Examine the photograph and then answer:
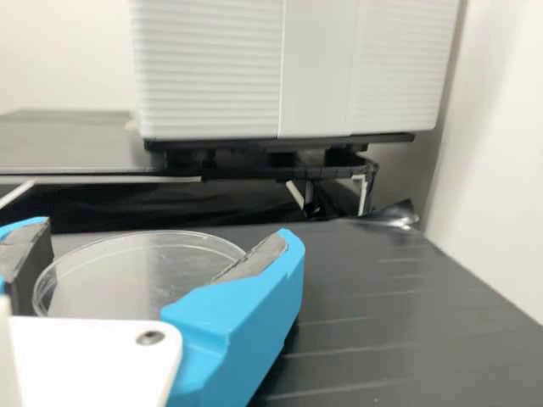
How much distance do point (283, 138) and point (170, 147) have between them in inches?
3.80

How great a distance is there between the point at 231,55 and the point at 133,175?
5.77 inches

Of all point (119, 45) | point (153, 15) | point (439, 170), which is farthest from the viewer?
point (119, 45)

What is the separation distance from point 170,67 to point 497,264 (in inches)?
12.00

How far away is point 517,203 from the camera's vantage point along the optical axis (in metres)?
0.297

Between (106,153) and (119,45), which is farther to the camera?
(119,45)

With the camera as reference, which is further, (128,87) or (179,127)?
(128,87)

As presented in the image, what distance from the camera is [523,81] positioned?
0.287 meters

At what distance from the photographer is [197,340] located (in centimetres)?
7.2

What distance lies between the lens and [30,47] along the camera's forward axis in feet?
2.600

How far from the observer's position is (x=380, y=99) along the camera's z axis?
0.333 metres

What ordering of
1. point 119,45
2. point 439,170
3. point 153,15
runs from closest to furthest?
point 153,15, point 439,170, point 119,45

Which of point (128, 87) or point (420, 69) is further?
point (128, 87)

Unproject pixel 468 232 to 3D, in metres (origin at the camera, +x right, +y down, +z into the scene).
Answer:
(0.178, 0.027, 0.346)

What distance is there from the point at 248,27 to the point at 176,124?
92mm

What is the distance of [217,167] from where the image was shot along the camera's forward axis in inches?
14.67

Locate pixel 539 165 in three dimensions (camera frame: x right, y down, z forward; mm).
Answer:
(194, -27, 278)

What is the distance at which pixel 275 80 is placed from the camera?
30.8cm

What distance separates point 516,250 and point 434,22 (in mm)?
197

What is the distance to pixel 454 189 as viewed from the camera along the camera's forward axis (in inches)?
14.23

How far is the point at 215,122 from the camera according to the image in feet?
1.018

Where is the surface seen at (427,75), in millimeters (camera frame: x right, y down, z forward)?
(136, -112, 337)

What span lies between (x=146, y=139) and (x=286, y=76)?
12.4 centimetres
